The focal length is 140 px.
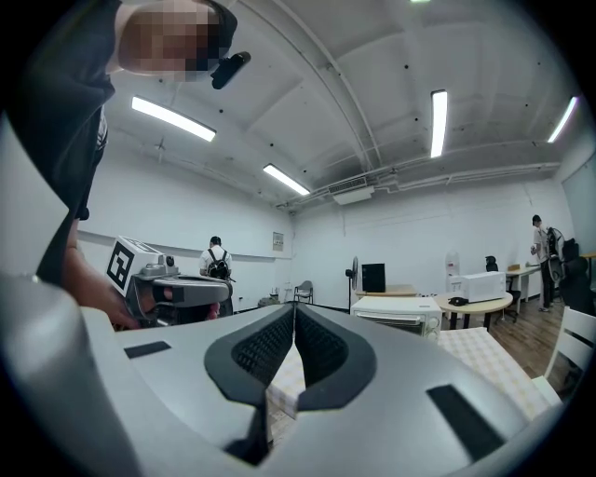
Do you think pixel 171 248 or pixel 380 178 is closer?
pixel 171 248

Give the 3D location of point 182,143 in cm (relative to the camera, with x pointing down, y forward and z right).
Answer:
(-173.2, 185.0, -213.5)

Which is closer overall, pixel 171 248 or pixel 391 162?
pixel 171 248

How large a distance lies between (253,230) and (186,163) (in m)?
2.236

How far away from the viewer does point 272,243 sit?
4.118 meters

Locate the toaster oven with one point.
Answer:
(398,315)

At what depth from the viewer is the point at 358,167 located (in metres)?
3.025

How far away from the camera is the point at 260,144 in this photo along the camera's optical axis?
7.733 feet

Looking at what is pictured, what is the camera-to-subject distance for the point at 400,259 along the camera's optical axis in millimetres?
2756

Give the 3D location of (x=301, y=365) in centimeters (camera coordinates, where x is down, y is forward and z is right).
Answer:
(60.6, 52.6, 1.0)

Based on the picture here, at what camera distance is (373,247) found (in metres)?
3.185

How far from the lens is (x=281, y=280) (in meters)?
4.253

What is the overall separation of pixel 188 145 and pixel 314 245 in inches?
155.35

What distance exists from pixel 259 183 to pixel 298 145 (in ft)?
4.778

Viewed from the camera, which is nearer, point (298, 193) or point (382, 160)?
point (382, 160)

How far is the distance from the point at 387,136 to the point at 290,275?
14.893ft

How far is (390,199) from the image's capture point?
304.3 cm

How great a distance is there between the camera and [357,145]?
7.601 ft
